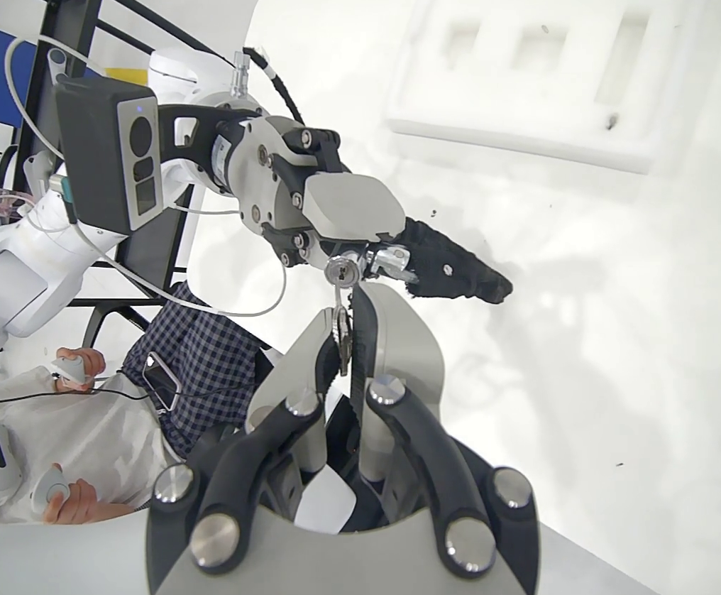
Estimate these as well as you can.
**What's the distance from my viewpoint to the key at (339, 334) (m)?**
Approx. 0.113m.

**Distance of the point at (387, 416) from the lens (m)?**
Approx. 0.079m.

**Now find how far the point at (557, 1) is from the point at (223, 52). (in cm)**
Approx. 167.3cm.

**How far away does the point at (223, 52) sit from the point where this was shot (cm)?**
Approx. 153.0cm.

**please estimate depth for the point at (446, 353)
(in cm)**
Approx. 44.2cm.

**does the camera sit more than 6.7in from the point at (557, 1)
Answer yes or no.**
Yes.

